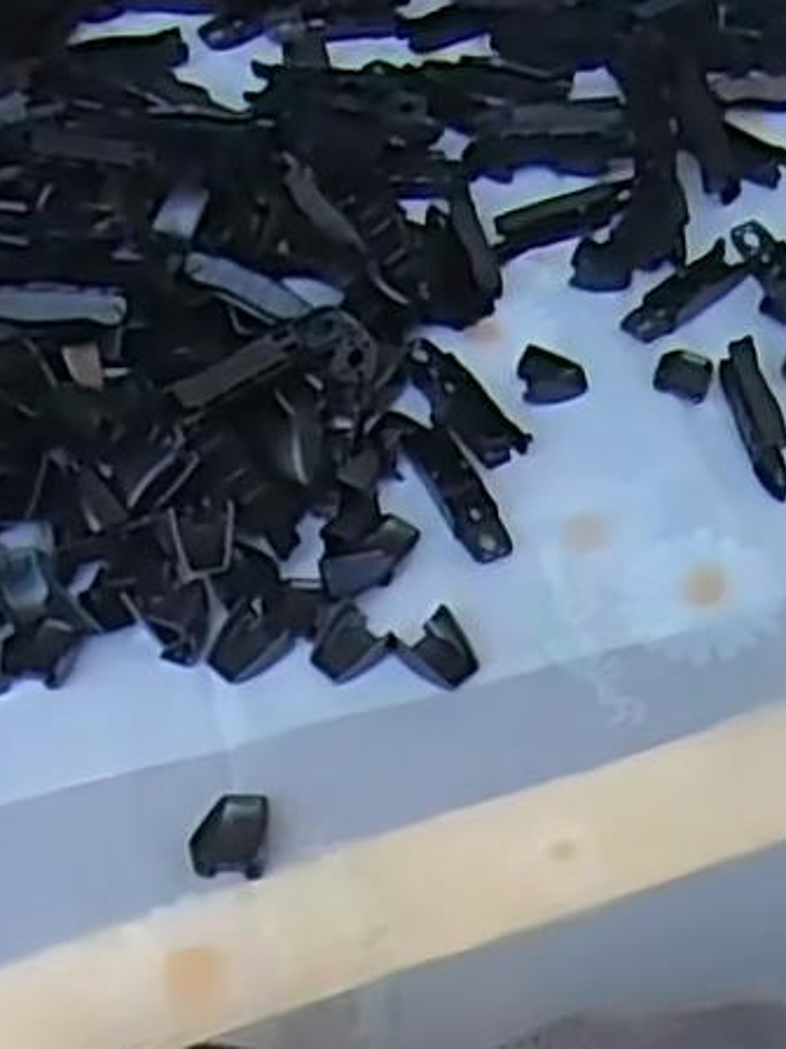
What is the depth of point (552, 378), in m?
0.49
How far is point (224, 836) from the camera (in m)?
0.37
